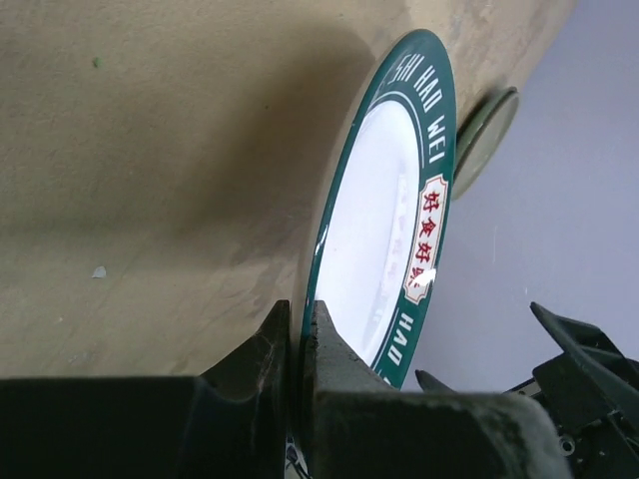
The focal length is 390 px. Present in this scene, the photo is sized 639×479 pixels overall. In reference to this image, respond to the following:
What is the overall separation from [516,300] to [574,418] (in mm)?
338

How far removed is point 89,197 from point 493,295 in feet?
1.957

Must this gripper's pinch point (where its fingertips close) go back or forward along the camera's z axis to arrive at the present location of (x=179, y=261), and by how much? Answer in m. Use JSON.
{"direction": "forward", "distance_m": 0.022}

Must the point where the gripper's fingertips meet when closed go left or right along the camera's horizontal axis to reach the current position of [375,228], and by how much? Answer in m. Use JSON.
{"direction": "right", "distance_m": 0.037}

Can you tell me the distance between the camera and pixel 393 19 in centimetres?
19.2

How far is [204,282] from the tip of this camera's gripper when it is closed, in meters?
0.071

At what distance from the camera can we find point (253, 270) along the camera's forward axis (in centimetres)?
22.9

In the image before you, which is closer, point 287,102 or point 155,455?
point 155,455

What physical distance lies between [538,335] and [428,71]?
0.530 m

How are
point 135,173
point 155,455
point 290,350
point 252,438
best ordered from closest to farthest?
point 155,455, point 252,438, point 290,350, point 135,173

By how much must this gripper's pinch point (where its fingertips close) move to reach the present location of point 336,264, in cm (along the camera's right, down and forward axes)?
(1.4, -1.5, 3.4)

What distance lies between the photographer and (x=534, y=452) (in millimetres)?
30

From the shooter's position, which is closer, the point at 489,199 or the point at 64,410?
the point at 64,410

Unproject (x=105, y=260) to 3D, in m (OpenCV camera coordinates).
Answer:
(-0.078, 0.006, 0.137)

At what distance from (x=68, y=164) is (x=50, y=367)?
8.6 cm

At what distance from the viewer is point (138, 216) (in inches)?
5.38

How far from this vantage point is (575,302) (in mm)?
556

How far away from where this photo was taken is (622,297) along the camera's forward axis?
1.752 feet

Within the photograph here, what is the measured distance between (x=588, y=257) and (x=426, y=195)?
435 millimetres

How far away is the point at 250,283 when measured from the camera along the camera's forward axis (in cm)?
23.5

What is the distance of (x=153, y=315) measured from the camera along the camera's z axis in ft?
0.582

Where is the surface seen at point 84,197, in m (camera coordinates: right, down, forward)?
(-0.072, -0.014, 0.116)

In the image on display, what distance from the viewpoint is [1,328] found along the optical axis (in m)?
0.119

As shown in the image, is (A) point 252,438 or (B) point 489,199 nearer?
(A) point 252,438

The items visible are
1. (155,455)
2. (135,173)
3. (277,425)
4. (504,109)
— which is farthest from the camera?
(504,109)

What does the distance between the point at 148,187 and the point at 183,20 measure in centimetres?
5.4

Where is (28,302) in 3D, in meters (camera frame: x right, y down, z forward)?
(-0.094, 0.019, 0.122)
